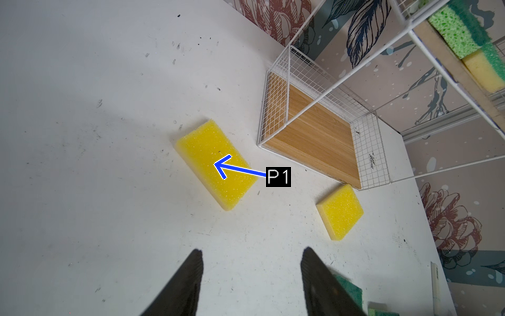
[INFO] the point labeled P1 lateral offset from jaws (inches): left by 1.9
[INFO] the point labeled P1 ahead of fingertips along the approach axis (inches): 6.4
